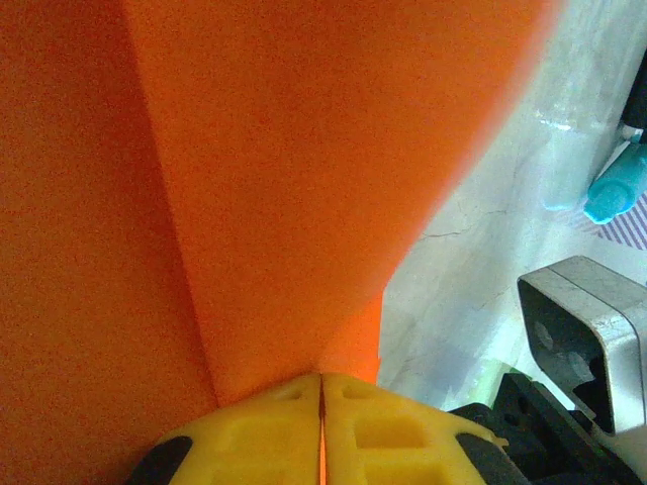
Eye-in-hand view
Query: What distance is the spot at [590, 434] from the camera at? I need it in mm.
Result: 153
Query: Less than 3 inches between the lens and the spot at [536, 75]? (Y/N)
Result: N
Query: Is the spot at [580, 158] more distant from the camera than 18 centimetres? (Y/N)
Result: Y
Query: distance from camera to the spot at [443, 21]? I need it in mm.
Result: 78
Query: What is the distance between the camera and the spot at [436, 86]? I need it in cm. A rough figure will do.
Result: 8
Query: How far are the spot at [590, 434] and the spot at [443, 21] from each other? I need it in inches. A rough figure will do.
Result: 6
